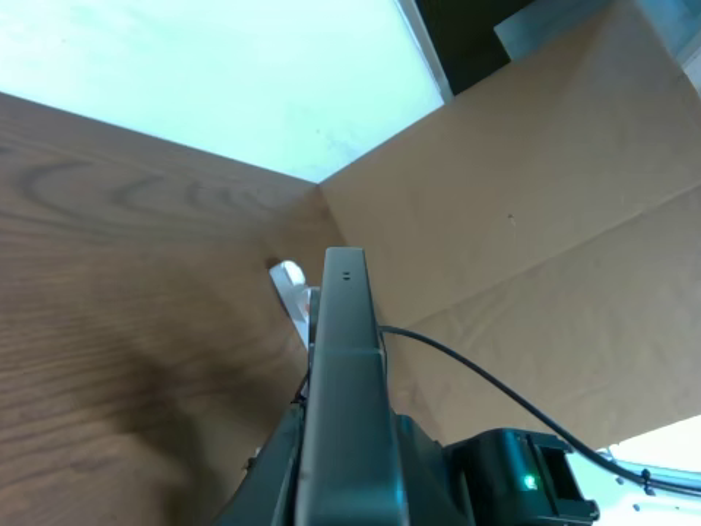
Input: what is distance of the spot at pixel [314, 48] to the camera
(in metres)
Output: The spot at pixel [314, 48] sits about 0.641 m away.
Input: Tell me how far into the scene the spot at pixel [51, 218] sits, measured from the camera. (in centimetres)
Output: Around 43.0 cm.
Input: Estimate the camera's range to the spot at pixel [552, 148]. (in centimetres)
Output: Approximately 99.9 cm.
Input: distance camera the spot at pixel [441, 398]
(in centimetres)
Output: The depth is 108.1 cm.
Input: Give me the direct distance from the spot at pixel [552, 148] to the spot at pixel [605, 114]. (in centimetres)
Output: Estimated: 11.8 cm.
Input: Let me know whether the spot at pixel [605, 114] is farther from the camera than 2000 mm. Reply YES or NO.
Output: NO
